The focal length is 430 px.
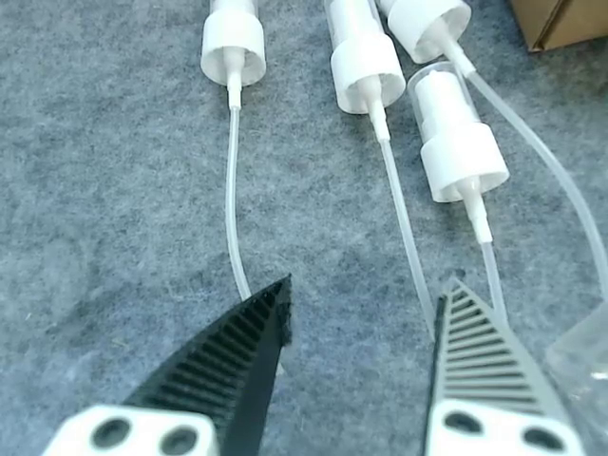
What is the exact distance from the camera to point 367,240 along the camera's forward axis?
0.481ft

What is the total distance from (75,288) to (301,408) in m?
0.09

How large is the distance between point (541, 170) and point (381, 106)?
5.7 cm

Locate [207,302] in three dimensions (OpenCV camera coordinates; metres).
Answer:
(-0.032, 0.026, 0.147)

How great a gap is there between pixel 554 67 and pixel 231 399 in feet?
0.50

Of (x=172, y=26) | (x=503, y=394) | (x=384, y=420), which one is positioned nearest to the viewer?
(x=503, y=394)

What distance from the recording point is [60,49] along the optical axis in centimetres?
18.6

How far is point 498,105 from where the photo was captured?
0.498 feet

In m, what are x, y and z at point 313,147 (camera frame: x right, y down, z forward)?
(0.004, -0.029, 0.158)

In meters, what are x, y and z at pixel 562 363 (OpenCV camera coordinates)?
(0.077, 0.040, 0.126)

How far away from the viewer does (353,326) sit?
0.14 m

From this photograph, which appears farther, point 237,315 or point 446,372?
point 237,315

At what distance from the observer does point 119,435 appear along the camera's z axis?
7.5 centimetres

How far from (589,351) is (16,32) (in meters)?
0.26

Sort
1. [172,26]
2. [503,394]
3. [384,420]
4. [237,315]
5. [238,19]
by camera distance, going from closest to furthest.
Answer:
[503,394] → [237,315] → [384,420] → [238,19] → [172,26]

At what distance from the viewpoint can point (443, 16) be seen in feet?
0.47

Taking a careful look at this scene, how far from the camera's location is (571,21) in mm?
135

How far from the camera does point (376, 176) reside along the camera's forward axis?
0.15 m

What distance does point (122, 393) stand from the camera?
0.14 meters

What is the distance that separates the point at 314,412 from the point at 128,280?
0.08m

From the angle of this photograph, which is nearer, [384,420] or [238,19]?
[384,420]

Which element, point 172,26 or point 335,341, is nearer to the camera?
point 335,341

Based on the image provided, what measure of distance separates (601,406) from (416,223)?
0.241 ft
